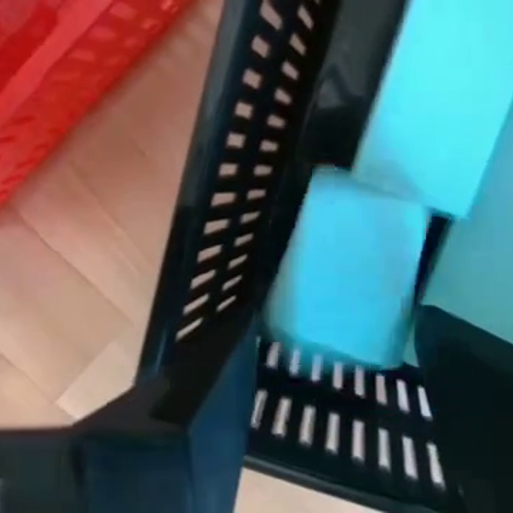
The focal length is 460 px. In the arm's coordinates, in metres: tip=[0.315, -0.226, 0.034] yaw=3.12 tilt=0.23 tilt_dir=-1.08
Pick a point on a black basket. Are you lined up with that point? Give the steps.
Black basket: pixel (247, 185)
Spot straight below the gripper: (331, 331)
Gap right in the image ≈ -0.024 m
Gap up in the image ≈ 0.033 m
Image right, in the arm's axes = (cos(yaw), sin(yaw)) = (cos(3.12), sin(3.12)) = (-1.000, 0.022)
Image up, in the arm's axes = (-sin(yaw), cos(yaw)) = (-0.022, -1.000)
Move = gap right × image right + gap up × image up = -0.024 × (-1.000, 0.022) + 0.033 × (-0.022, -1.000) = (0.023, -0.034) m
Target = tip + move = (0.315, -0.226) + (0.023, -0.034) = (0.338, -0.260) m
Length of the move = √(0.023² + (-0.034)²) = 0.041 m
Lined up (within 0.02 m)? 0.041 ≥ 0.02, so no
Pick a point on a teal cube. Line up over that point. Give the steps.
Teal cube: pixel (348, 278)
Spot straight below the gripper: (331, 331)
Gap right in the image ≈ 0.004 m
Gap up in the image ≈ 0.013 m
Image right, in the arm's axes = (cos(yaw), sin(yaw)) = (cos(3.12), sin(3.12)) = (-1.000, 0.022)
Image up, in the arm's axes = (-sin(yaw), cos(yaw)) = (-0.022, -1.000)
Move = gap right × image right + gap up × image up = 0.004 × (-1.000, 0.022) + 0.013 × (-0.022, -1.000) = (-0.004, -0.013) m
Target = tip + move = (0.315, -0.226) + (-0.004, -0.013) = (0.311, -0.239) m
Length of the move = √((-0.004)² + (-0.013)²) = 0.014 m
Lined up before moving (within 0.02 m)? 0.014 < 0.02, so yes
